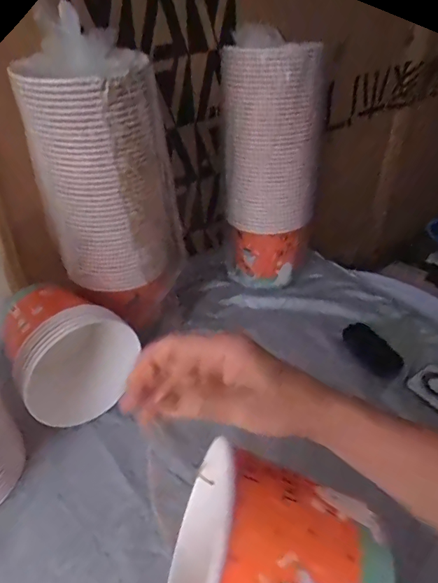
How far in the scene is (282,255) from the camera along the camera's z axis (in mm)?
820

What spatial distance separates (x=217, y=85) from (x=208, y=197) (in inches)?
8.31

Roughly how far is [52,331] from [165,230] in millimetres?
212

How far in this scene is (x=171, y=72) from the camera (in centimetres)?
66.4

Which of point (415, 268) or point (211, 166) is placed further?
point (415, 268)

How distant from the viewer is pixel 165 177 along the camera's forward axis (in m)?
0.569

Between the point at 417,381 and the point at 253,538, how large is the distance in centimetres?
50.8

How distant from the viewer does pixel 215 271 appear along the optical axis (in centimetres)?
90.1

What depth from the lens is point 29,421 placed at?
58.1 centimetres

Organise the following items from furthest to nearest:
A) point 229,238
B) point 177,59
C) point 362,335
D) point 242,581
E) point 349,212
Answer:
point 349,212
point 229,238
point 362,335
point 177,59
point 242,581

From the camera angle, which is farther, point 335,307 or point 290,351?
point 335,307

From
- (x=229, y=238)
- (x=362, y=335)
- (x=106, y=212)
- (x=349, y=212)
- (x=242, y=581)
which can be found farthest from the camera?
(x=349, y=212)

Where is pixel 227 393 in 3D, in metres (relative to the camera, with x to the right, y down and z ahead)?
(0.006, 0.073, 0.299)

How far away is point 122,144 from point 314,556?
17.83 inches

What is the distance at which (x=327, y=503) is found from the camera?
12.88 inches

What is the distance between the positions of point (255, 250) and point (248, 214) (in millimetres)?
78

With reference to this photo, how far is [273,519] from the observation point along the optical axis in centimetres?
29.6

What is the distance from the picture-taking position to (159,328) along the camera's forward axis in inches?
28.22

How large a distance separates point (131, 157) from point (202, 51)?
27.4cm

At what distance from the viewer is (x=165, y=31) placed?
0.618 meters

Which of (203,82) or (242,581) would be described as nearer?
(242,581)

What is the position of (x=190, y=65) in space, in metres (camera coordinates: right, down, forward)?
(-0.045, -0.363, 0.671)

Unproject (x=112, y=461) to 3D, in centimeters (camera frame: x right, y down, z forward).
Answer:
(-14.4, 23.2, 57.0)
